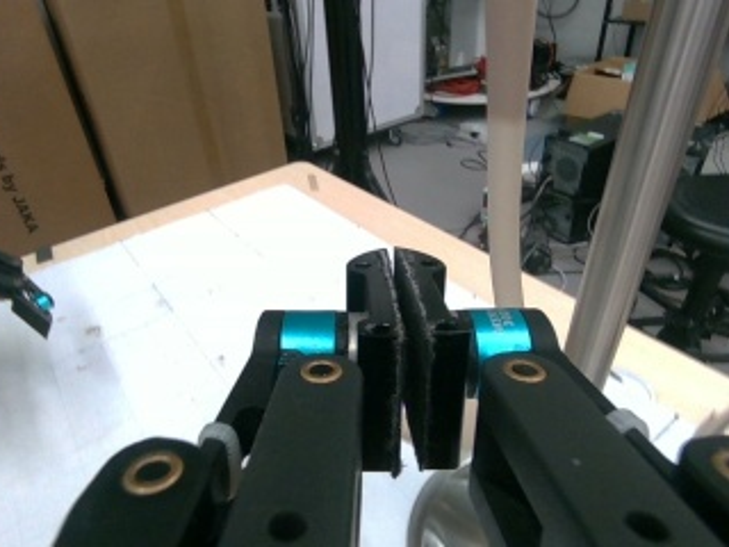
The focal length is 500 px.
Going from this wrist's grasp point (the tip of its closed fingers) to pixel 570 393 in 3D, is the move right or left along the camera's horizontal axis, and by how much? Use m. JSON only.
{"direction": "right", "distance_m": 0.024}

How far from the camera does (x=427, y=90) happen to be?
2957 millimetres

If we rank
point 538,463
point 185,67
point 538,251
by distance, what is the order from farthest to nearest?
point 185,67 > point 538,251 > point 538,463

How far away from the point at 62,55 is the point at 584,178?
1.859 meters

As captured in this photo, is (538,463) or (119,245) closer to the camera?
(538,463)

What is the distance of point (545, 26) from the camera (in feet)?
10.812

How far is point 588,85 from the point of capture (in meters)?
2.588

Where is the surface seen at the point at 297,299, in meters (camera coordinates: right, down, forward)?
(-0.073, 0.028, 0.528)

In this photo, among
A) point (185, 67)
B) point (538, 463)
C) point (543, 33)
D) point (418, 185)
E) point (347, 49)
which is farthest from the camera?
point (543, 33)

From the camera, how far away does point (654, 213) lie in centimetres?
16.0

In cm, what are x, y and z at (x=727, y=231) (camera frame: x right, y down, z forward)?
(70.0, -8.2, 98.6)

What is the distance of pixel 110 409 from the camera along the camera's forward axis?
1.359ft

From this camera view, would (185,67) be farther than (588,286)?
Yes

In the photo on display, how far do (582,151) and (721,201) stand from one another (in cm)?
57.8

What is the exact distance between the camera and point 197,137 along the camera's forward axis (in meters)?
1.985

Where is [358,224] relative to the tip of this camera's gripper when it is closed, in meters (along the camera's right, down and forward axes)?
(-0.012, -0.076, 0.578)

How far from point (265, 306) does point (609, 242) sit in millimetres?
401

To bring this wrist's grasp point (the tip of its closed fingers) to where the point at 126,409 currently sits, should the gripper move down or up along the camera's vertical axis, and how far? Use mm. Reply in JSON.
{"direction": "down", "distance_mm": 108}

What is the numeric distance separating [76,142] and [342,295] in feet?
5.684

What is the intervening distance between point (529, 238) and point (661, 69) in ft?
5.662

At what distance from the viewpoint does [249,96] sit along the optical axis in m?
2.063

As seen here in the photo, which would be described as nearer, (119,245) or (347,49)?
(119,245)

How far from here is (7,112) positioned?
162.3 cm

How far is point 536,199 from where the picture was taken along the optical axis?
1.824 meters

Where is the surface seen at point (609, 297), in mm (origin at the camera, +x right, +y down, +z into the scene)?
(88, 9, 182)

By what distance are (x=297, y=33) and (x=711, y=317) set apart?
4.733 ft

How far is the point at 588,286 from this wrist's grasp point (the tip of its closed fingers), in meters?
0.107
